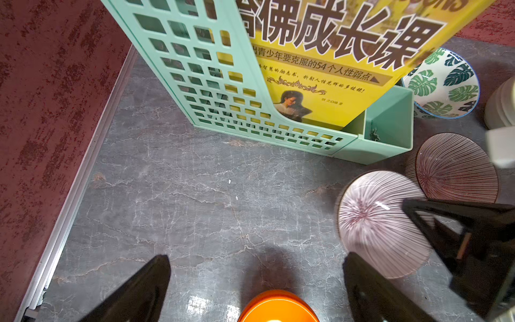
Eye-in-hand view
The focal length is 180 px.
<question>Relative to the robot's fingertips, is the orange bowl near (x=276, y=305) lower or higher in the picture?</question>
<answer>Lower</answer>
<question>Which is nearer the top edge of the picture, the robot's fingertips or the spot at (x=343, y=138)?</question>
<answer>The spot at (x=343, y=138)</answer>
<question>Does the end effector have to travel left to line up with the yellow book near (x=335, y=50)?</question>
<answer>No</answer>
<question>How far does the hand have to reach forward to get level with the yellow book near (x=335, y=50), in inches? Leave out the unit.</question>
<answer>4.0</answer>
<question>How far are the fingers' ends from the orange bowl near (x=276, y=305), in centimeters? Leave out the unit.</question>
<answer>17.2</answer>
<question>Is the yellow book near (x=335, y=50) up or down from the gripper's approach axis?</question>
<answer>up</answer>
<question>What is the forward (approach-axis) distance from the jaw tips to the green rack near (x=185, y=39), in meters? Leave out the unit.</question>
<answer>0.113</answer>
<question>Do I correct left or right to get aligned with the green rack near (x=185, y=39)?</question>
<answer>left</answer>
